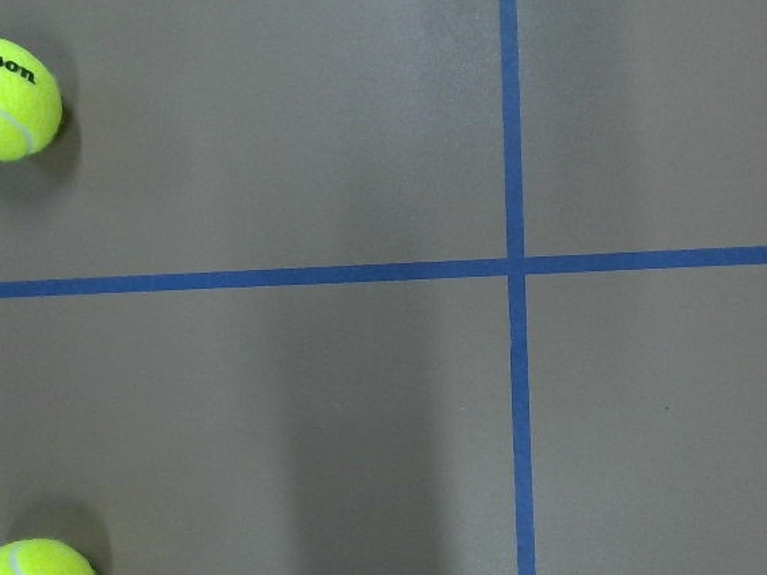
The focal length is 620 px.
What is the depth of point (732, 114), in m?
0.350
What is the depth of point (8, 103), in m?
0.339
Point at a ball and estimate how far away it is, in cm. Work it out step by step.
Position in the image: (31, 105)
Edges: (31, 54), (31, 153)
Apparent span = 153 - 54 = 99 px
Actual span ~ 5.5 cm
Depth = focal length * actual span / apparent span = 620 * 5.5 / 99 = 34.4 cm
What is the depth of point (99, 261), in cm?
38.4
